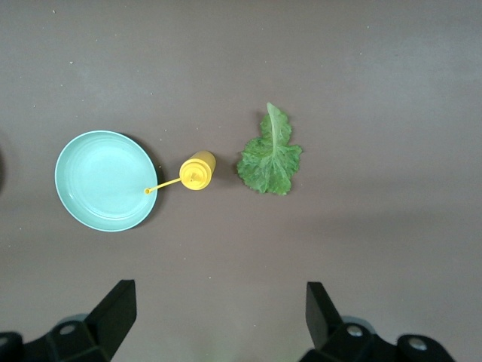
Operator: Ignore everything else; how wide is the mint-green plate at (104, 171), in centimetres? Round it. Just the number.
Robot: 20
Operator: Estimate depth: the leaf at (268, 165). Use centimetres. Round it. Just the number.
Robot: 55
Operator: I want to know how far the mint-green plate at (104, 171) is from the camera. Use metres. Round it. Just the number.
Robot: 0.57
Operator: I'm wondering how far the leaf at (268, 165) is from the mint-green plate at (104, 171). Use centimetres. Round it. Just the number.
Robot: 32
